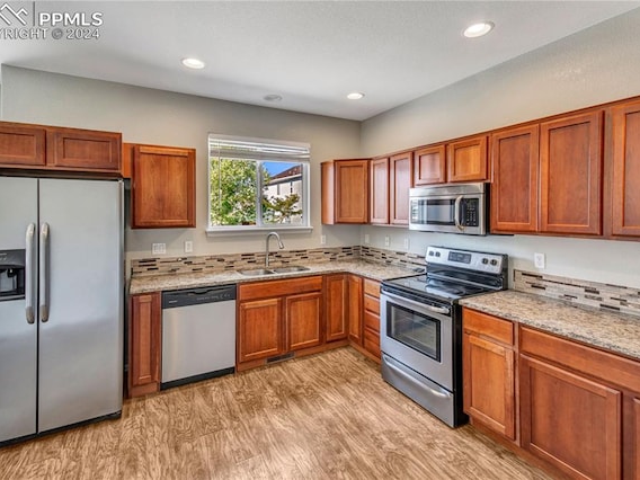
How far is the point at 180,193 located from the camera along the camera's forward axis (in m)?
3.27

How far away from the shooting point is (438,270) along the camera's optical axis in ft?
11.0

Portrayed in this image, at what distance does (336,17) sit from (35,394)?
3271 millimetres

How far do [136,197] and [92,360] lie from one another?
140 cm

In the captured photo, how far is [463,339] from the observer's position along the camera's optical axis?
8.10ft

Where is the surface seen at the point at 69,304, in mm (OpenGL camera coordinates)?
(-1804, -468, -2441)

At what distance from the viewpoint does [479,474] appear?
6.65ft

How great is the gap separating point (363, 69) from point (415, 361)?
8.34 ft

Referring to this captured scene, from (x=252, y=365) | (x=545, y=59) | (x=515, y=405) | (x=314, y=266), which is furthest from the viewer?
(x=314, y=266)

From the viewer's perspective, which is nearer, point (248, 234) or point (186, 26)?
point (186, 26)

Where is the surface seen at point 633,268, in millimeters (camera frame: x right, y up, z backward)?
(1965, -181, -2095)

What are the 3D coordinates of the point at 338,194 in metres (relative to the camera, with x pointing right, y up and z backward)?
(0.23, 0.56, -4.16)

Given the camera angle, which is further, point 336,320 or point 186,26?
point 336,320

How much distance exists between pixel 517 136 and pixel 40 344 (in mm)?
3659

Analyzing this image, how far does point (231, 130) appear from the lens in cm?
381

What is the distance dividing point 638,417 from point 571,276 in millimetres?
1044

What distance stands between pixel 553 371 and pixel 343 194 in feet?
9.18

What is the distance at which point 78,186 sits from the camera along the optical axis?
2.45 m

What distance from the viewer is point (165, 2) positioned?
2.02m

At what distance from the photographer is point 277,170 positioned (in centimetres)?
417

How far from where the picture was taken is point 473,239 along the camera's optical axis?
10.2 ft

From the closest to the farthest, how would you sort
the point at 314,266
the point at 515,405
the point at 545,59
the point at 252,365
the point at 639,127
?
the point at 639,127
the point at 515,405
the point at 545,59
the point at 252,365
the point at 314,266

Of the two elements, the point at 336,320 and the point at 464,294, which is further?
the point at 336,320
